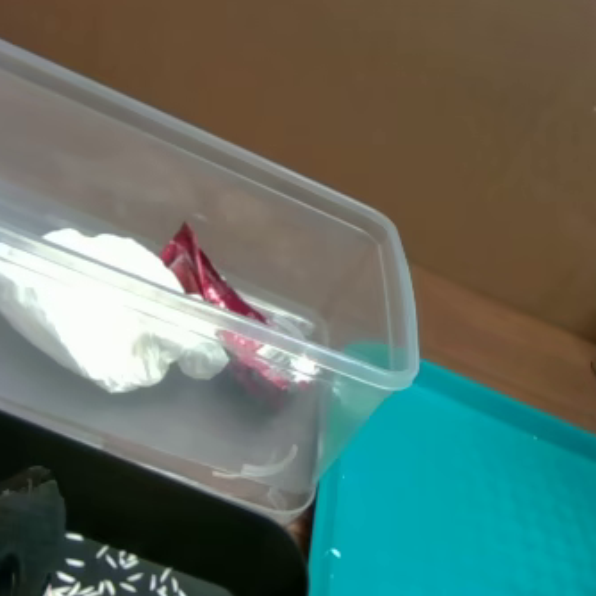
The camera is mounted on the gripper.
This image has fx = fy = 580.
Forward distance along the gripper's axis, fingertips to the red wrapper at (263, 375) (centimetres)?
13.7 centimetres
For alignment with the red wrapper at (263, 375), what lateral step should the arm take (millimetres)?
Left by 34 millimetres
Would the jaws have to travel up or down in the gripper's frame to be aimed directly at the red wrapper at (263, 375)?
Down
